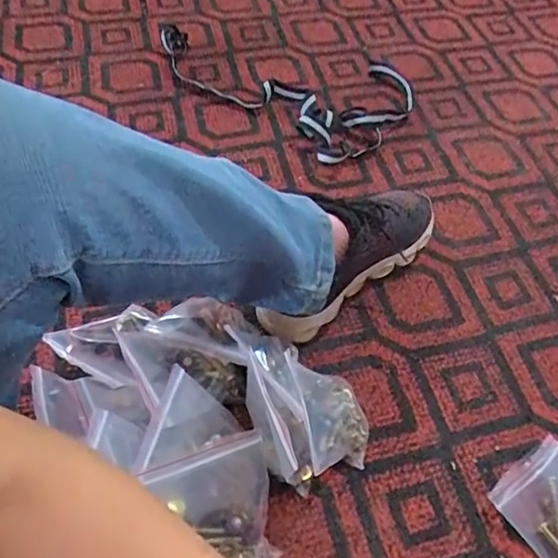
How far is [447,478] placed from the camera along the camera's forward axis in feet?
1.710

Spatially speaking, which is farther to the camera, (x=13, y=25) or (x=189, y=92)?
(x=13, y=25)

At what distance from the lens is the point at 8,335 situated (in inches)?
11.78

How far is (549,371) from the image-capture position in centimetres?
59.9

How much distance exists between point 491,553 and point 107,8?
1.058 metres

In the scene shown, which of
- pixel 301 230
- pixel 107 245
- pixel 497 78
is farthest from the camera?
pixel 497 78

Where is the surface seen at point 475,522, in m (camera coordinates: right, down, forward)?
(0.178, 0.221, 0.499)

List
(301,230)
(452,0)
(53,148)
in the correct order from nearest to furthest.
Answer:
(53,148) → (301,230) → (452,0)

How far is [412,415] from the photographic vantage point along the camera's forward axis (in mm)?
555

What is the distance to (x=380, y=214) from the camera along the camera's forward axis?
0.591 meters

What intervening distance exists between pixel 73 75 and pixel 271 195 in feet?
1.945

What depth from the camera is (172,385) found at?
0.451 m

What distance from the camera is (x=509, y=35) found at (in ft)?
3.218

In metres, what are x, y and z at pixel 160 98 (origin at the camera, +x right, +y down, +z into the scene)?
(-0.176, -0.268, 0.818)

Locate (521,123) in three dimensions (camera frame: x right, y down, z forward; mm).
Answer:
(372, -239, 843)

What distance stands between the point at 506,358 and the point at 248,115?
48.2 centimetres

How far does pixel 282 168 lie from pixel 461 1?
600mm

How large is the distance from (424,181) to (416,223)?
0.464 ft

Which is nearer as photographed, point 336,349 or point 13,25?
point 336,349

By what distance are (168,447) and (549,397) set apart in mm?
398

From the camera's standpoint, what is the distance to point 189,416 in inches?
18.29

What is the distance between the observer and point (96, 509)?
0.935ft
